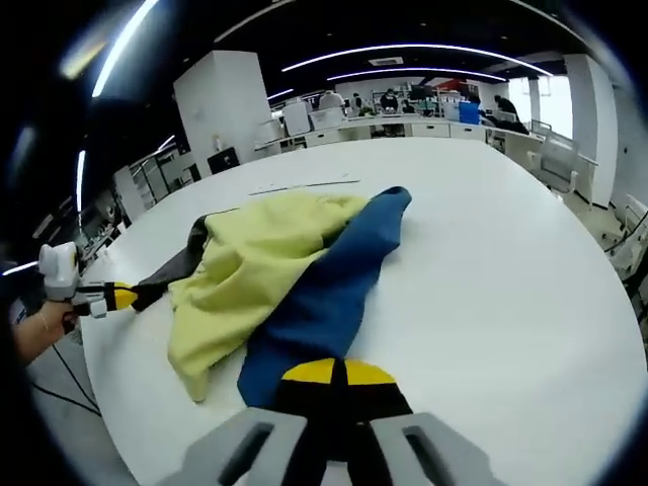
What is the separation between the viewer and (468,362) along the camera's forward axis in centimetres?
11.3

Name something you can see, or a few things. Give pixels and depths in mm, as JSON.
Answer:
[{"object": "blue sleeve", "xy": [329, 289], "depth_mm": 161}, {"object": "white table", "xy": [506, 254], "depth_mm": 178}, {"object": "white pillar", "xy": [218, 111], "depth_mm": 1928}]

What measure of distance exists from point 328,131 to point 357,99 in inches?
167.15

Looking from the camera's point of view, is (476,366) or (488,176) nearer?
(476,366)

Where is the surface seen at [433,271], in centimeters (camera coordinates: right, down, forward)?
(9.4, 1.1, 18.7)

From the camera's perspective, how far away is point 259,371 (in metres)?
0.120

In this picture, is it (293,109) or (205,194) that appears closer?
(205,194)

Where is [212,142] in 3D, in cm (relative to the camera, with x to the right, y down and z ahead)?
(-161.5, -156.4, 217.9)

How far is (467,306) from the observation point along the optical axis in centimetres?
14.9

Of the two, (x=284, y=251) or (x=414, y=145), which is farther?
(x=414, y=145)

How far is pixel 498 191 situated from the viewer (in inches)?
11.33

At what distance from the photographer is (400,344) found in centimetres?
14.0

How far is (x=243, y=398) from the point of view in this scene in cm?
10.9

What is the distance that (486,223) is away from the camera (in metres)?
0.227

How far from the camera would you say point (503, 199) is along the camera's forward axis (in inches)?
10.42

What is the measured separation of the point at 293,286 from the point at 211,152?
303.4 cm

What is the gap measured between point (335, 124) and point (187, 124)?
7.094 ft

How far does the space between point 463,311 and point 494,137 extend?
360.9 centimetres
